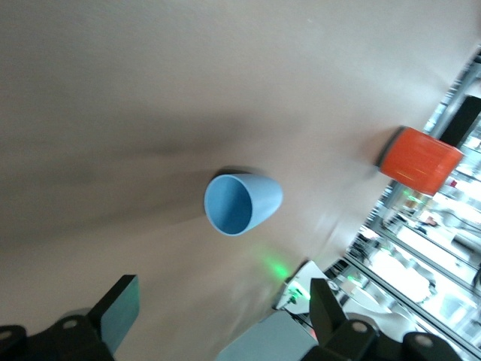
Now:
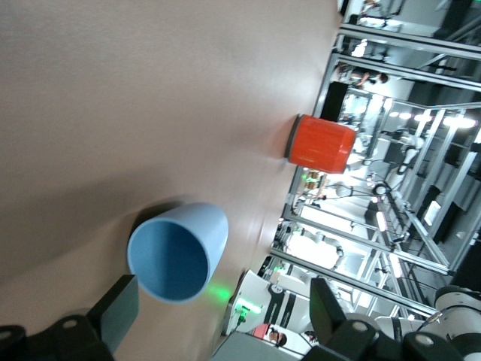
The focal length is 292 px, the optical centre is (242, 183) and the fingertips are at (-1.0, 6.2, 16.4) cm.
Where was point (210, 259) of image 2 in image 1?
[254, 214]
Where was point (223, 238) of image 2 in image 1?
[273, 207]
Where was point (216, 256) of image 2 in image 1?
[262, 216]
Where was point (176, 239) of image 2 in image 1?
[240, 198]
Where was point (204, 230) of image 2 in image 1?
[258, 194]
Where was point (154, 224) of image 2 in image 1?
[227, 179]
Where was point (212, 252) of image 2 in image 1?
[258, 211]
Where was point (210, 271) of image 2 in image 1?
[252, 221]
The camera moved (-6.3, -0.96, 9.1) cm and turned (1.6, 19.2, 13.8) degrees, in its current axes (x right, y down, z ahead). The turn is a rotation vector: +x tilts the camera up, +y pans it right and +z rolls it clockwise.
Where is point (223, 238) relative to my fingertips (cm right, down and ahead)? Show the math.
Match in image 1: (273, 207)
Lens distortion: small
Without the rotation = (273, 207) rotated by (-1.6, -19.2, -13.8) degrees = (181, 219)
Disparity in x = 181 − 223 = -42 px
Pixels from centre = 181 − 242 = -61 px
Depth = (focal length × move right − pixels from centre × move ahead) / disparity = (292 × (-6.3) − (-61) × 9.1) / (-42) = (-1839.6 − (-555.1)) / (-42) = -1284.5 / (-42) = 30.6 cm
Right of the camera = (x − centre x) × depth / focal length = (223 − 242) × 30.6 / 292 = -2.0 cm
Down from the camera = (y − centre y) × depth / focal length = (238 − 183) × 30.6 / 292 = 5.8 cm
From the fingertips = (right, down, depth) − fingertips = (-2.0, 5.8, 30.6) − (-1.0, 6.2, 16.4) = (-1.0, -0.4, 14.2) cm
Would closing now pinch that exact spot? no
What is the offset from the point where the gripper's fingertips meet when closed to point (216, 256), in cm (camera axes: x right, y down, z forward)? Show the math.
Match in image 1: (262, 216)
Lens distortion: small
Without the rotation = (262, 216) rotated by (-1.6, -19.2, -13.8) degrees = (172, 232)
Disparity in x = 172 − 216 = -44 px
Pixels from centre = 172 − 242 = -70 px
Depth = (focal length × move right − pixels from centre × move ahead) / disparity = (292 × (-6.3) − (-70) × 9.1) / (-44) = (-1839.6 − (-637)) / (-44) = -1202.6 / (-44) = 27.3 cm
Right of the camera = (x − centre x) × depth / focal length = (216 − 242) × 27.3 / 292 = -2.4 cm
Down from the camera = (y − centre y) × depth / focal length = (256 − 183) × 27.3 / 292 = 6.8 cm
From the fingertips = (right, down, depth) − fingertips = (-2.4, 6.8, 27.3) − (-1.0, 6.2, 16.4) = (-1.4, 0.6, 10.9) cm
Would closing now pinch that exact spot? no
